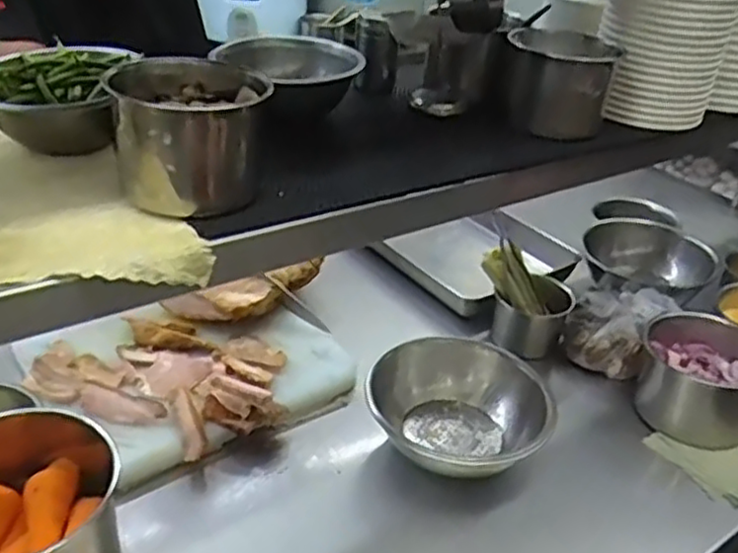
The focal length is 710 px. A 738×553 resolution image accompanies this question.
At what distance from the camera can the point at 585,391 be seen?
1059mm

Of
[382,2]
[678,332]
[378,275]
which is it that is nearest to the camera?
[678,332]

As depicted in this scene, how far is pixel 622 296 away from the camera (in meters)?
1.127

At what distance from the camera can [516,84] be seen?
73.6 cm

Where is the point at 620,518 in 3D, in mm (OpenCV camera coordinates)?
(315, 303, 888)

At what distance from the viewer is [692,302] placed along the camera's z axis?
3.603 ft

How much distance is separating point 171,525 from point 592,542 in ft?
1.641

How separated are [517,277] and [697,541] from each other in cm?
42.4

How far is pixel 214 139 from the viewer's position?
1.707 ft

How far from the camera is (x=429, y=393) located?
0.951 metres

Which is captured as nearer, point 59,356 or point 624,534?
point 624,534

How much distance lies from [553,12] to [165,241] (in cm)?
59.2

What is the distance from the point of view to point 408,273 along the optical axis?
123.1 cm

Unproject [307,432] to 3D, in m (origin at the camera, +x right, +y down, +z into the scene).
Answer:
(-0.080, 0.204, 0.932)

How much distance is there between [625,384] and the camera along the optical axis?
3.501 feet

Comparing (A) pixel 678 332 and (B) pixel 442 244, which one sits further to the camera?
(B) pixel 442 244

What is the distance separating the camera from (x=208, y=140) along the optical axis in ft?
1.703

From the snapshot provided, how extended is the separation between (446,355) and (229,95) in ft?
1.630

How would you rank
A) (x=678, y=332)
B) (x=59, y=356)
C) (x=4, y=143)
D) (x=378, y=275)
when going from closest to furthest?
(x=4, y=143), (x=59, y=356), (x=678, y=332), (x=378, y=275)

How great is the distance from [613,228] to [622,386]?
33.8 centimetres

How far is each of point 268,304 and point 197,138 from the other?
55.2cm

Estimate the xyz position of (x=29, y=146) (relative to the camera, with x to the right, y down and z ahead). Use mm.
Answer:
(-291, -111, 609)

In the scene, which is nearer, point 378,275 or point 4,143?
point 4,143
